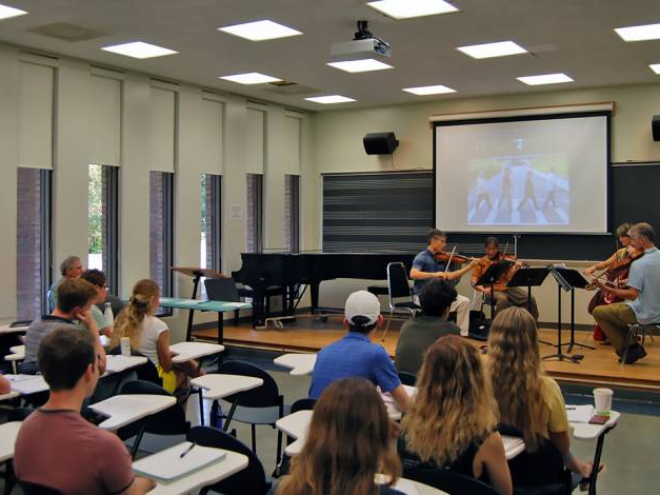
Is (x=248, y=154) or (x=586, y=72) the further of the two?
(x=248, y=154)

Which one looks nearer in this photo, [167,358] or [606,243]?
[167,358]

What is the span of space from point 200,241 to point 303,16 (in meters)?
4.27

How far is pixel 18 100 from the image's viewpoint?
24.9 ft

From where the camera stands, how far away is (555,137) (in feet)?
33.4

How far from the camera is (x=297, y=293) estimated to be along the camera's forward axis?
1118cm

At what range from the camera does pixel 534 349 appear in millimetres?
3074

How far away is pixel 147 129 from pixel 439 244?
386cm

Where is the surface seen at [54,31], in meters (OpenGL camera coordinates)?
(-2.62, 2.05, -6.87)

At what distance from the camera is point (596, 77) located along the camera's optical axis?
9237mm

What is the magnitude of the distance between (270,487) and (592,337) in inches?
281

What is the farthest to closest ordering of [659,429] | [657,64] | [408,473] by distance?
[657,64] > [659,429] > [408,473]

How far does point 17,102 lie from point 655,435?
6.74 m

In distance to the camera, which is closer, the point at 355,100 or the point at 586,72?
the point at 586,72

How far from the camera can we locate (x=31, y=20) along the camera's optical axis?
21.4 ft

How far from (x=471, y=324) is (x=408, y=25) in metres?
4.27

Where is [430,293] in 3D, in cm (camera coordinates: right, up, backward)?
(58, -27, -431)

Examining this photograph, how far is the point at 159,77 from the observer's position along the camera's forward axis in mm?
9146

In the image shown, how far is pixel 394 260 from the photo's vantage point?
9.67 meters

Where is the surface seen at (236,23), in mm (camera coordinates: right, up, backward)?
(-856, 2044, -6671)

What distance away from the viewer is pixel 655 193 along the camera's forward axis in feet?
31.7

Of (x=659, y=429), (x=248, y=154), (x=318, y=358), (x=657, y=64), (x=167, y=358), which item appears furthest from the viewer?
(x=248, y=154)

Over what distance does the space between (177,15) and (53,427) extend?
490cm
